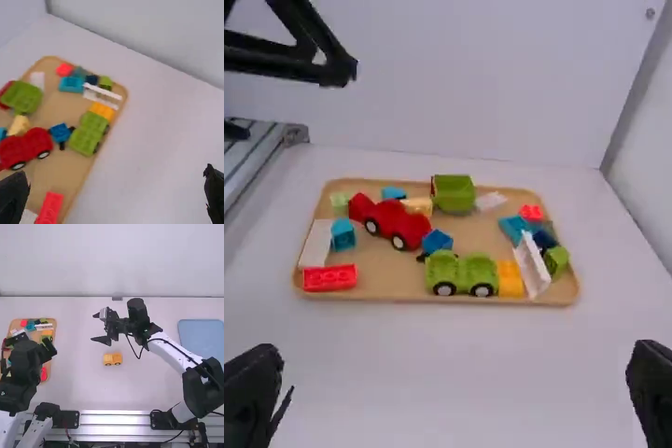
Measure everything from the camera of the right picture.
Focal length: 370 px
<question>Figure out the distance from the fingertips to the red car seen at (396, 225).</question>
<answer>436 mm</answer>
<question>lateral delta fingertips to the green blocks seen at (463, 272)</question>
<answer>Right by 9 mm</answer>
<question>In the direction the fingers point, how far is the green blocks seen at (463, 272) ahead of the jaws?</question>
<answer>331 mm</answer>
